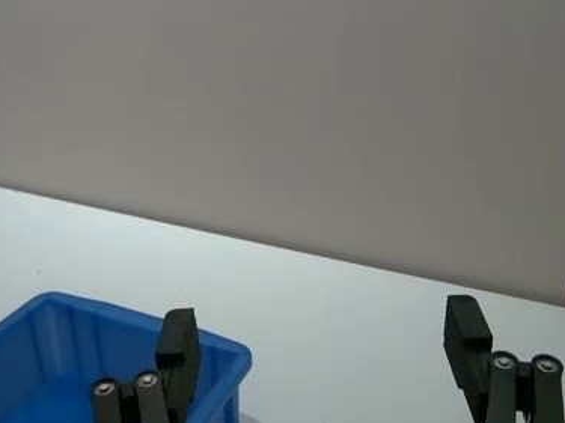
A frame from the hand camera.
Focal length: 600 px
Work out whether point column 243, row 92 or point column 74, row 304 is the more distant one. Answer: Point column 243, row 92.
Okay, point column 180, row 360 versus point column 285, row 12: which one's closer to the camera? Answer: Point column 180, row 360.
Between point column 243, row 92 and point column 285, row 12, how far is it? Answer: ~0.097 m.
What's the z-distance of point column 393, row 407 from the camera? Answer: ~0.461 m.
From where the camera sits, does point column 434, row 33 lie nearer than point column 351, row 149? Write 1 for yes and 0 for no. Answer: 1
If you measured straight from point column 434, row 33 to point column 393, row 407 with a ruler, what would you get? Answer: ~0.315 m.
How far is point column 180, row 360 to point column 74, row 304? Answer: ~0.321 m.
